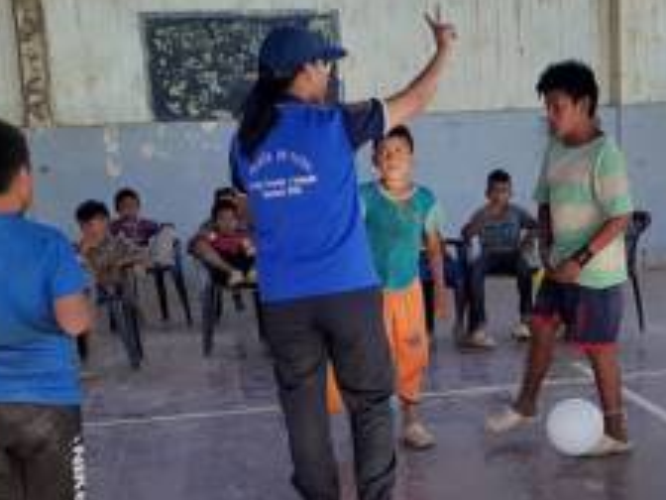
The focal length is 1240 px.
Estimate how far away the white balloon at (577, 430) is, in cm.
559.0
